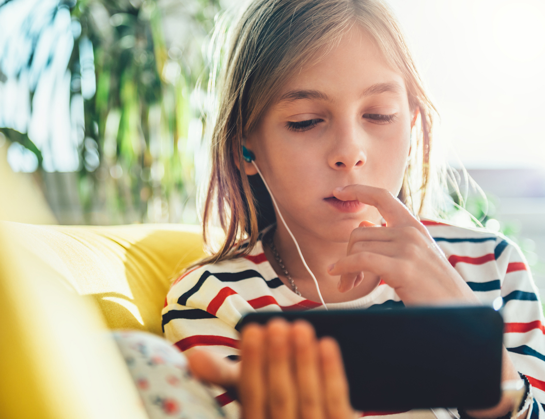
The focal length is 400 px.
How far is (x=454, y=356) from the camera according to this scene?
252mm

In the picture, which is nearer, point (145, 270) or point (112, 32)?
point (145, 270)

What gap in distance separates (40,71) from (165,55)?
472 millimetres

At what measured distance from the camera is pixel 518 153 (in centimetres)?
201

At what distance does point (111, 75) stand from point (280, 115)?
1.24m

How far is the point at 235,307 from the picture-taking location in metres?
0.63

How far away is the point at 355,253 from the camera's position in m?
0.49

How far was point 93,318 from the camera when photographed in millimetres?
448

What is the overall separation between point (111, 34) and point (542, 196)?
239 centimetres

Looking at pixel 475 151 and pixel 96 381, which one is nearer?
pixel 96 381

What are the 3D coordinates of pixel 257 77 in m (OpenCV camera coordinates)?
(-0.03, -0.23, 0.69)

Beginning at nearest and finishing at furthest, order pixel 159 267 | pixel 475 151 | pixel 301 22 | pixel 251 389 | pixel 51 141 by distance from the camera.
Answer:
pixel 251 389 < pixel 301 22 < pixel 159 267 < pixel 51 141 < pixel 475 151

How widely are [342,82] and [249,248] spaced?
1.18ft

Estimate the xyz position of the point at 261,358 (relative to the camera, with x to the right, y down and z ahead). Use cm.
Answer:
(-1, 9, 23)

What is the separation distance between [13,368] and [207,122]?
0.73 metres

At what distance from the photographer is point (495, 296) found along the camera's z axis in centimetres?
68

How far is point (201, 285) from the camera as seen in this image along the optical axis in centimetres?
66

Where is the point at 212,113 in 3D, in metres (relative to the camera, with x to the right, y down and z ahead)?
(-0.13, -0.21, 0.89)

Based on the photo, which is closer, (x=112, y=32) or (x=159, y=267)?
(x=159, y=267)

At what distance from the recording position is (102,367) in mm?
304

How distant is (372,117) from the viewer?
623mm

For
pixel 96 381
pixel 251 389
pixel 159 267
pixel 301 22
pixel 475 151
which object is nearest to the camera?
pixel 251 389

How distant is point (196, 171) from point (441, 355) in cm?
150
